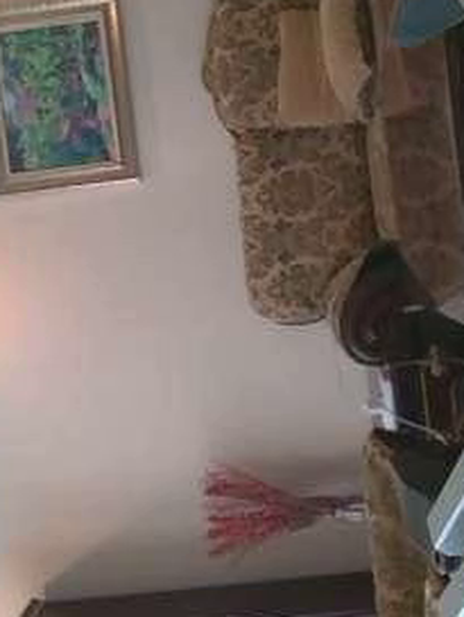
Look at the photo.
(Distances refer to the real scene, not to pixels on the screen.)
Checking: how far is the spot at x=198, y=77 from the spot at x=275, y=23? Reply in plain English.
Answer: Around 0.47 m.
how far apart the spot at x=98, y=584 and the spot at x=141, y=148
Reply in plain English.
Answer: It comes to 1.92 m.
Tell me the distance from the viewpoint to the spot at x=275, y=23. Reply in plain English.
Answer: The camera is 3.41 m from the spot at x=275, y=23.
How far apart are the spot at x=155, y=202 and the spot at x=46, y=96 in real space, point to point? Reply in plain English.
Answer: It's about 0.65 m.
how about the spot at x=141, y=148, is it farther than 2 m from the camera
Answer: yes
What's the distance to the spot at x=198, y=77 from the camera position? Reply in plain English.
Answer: Maybe 3.74 m.
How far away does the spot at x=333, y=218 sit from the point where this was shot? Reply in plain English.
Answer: Close to 3.42 m.
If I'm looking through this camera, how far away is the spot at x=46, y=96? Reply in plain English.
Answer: I'd estimate 3.76 m.
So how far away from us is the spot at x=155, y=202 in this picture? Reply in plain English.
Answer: Somewhere near 3.79 m.
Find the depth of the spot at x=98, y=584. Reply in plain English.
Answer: 3.93 m, roughly.
